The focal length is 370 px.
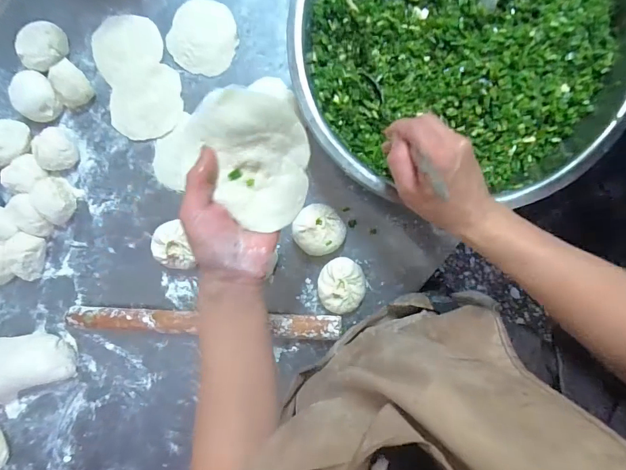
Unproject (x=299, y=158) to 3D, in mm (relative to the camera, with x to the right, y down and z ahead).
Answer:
(-12, -69, 340)

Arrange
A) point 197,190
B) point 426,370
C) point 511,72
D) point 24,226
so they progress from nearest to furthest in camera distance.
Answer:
point 426,370, point 197,190, point 511,72, point 24,226

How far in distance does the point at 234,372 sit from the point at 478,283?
344mm

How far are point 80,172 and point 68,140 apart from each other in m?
0.051

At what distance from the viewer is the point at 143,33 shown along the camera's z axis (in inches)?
22.38

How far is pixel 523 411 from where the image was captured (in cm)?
21.3

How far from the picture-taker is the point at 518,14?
44.9 cm

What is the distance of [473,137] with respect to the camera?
44.5cm

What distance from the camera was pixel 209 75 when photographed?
0.563 meters

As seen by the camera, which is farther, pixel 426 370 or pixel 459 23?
pixel 459 23

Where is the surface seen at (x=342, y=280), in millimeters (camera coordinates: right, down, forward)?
(40, 62, 502)

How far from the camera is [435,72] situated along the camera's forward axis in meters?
0.479

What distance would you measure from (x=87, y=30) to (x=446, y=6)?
532 millimetres

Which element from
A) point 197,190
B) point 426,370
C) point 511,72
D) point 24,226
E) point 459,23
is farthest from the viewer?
point 24,226

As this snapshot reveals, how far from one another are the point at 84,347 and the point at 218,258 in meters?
0.433

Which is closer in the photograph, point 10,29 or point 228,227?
point 228,227

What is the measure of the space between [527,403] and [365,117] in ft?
1.113

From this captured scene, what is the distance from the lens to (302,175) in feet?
1.137

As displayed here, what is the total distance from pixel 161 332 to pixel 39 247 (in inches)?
9.37

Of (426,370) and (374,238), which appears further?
(374,238)

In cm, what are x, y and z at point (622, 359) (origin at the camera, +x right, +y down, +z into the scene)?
(23.3, 9.4, 27.9)

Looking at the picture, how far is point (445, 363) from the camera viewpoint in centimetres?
27.1

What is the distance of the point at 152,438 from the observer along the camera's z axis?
58.1cm
